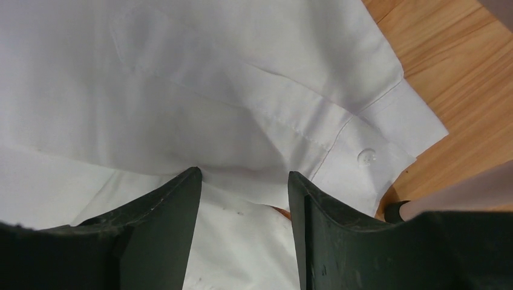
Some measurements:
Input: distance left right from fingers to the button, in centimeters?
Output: Approximately 7.8 centimetres to the right.
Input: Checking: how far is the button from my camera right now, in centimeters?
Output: 16.4 centimetres.
